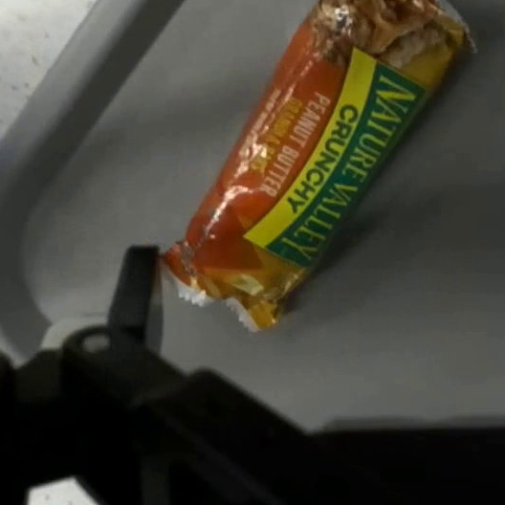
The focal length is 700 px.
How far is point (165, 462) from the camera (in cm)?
9.1
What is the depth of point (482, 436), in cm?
9.2
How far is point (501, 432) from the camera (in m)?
0.093
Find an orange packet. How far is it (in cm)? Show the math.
Position in the image: (319, 137)
Opposite edges: (256, 108), (376, 173)
Size in pixels = √((376 − 256)² + (173 − 108)²) = 136 px
Physical size ≈ 4.1 cm
Distance = focal length × physical size ÷ size in pixels = 700 × 4.1 ÷ 136 = 21.1 cm
